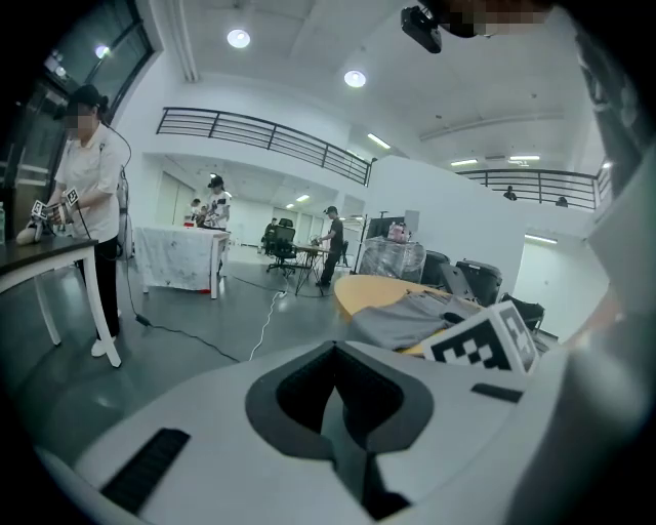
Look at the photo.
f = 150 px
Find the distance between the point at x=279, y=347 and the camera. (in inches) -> 46 in
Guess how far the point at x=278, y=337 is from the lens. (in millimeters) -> 1271 mm
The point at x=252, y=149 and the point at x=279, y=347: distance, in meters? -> 4.14 m
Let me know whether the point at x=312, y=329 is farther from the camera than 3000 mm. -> no
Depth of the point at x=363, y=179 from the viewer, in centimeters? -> 460 cm
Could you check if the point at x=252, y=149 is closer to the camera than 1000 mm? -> no
